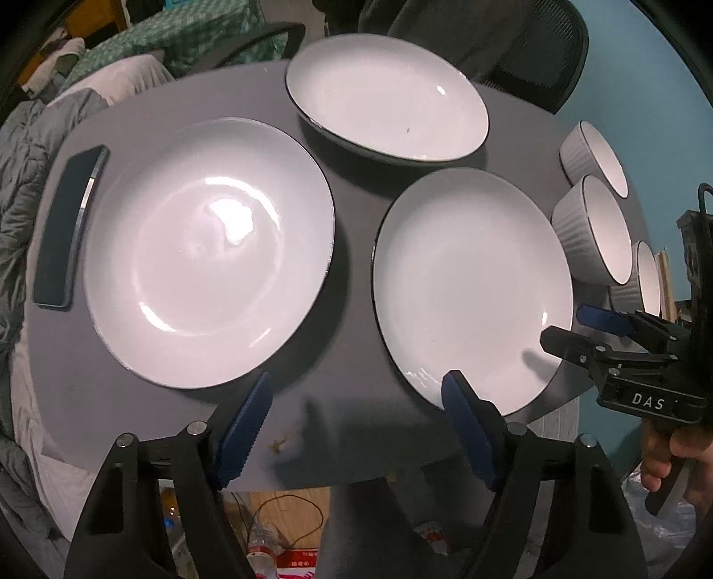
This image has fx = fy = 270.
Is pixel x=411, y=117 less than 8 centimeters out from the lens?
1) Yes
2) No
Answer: 2
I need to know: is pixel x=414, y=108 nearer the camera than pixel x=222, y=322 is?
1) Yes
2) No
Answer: 2
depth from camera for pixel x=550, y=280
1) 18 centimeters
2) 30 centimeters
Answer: 1
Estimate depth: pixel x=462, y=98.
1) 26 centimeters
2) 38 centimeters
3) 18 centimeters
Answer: 3
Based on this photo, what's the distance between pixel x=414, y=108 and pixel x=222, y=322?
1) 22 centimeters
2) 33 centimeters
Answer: 1
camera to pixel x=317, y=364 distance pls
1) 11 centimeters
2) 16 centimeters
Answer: 2
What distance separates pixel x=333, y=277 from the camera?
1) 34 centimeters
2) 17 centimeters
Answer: 2
